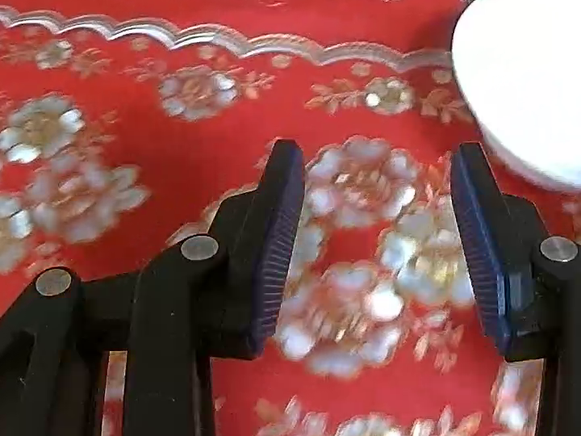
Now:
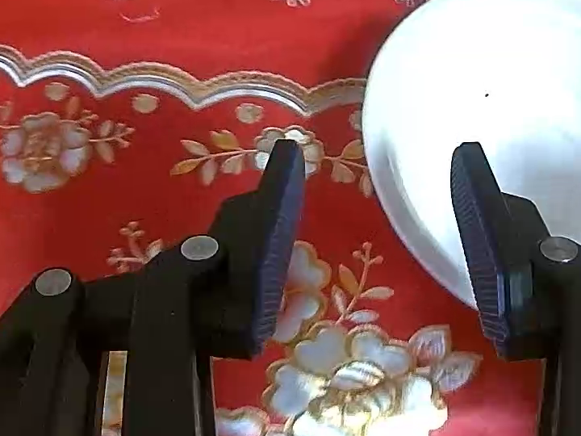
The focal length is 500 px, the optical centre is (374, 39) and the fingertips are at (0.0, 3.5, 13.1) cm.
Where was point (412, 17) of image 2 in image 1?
[472, 7]
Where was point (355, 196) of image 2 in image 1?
[438, 124]
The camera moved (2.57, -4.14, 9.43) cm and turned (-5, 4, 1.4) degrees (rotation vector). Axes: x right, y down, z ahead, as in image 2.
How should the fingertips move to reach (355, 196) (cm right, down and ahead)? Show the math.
In image 1: (438, 124)
Lens distortion: small
With the camera's turn undone = (438, 124) rotated by (5, -4, -1.4) degrees = (404, 78)
Parallax in y = 78 - 196 = -118 px
Pixels from centre = 78 - 39 = 39 px
Depth = (focal length * move down - pixels from centre * move ahead) / parallax = (500 * (-4.14) - 39 * 9.43) / (-118) = (-2070 - 367.77) / (-118) = -2437.77 / (-118) = 20.7 cm
Right of the camera ≈ -0.8 cm
Down from the camera ≈ 6.7 cm
Offset = (right, down, depth) - fingertips = (-0.8, 6.7, 20.7) - (0.0, 3.5, 13.1) = (-0.8, 3.2, 7.6) cm
Between the fingers? no
